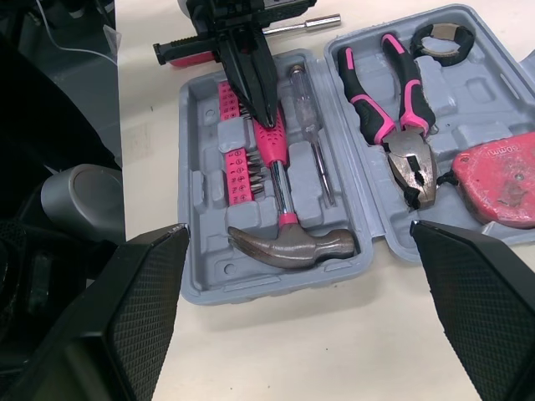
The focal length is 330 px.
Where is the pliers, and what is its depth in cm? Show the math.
Pixel: (411, 159)
Endpoints: (363, 135), (431, 110)
Apparent size = √((431 − 363)² + (135 − 110)²) = 72 px
Real size ≈ 4.8 cm
Distance from the camera = focal length × real size / apparent size = 330 × 4.8 / 72 = 22.0 cm
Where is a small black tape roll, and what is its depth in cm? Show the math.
Pixel: (461, 35)
Endpoints: (414, 35), (469, 50)
Apparent size = √((469 − 414)² + (50 − 35)²) = 57 px
Real size ≈ 4.3 cm
Distance from the camera = focal length × real size / apparent size = 330 × 4.3 / 57 = 24.9 cm
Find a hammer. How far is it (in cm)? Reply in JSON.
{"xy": [296, 250], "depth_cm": 20.7}
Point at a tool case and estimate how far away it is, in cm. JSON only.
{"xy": [481, 96], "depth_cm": 23.8}
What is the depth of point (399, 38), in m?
0.268
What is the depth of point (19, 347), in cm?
24.7
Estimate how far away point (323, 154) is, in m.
0.238
